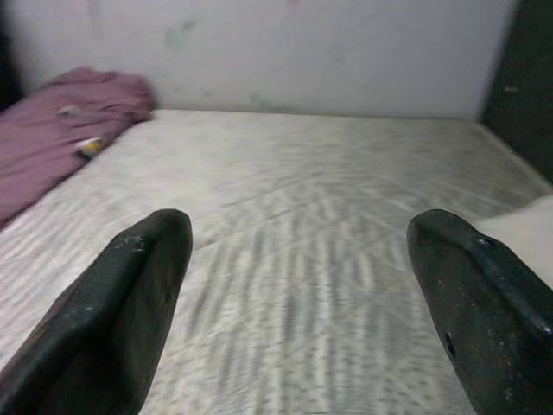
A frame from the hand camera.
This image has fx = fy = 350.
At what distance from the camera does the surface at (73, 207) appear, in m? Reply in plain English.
Maybe 0.806 meters.

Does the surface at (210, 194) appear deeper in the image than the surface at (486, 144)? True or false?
False

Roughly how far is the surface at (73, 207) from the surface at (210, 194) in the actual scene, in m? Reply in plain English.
Estimated: 0.313 meters.

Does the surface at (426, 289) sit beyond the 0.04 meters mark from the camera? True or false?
True

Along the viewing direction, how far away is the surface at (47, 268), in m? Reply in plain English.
Approximately 0.637 meters.

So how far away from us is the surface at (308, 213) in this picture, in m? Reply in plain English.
Close to 0.779 meters.

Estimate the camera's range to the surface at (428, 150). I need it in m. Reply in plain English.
Approximately 1.047 meters.

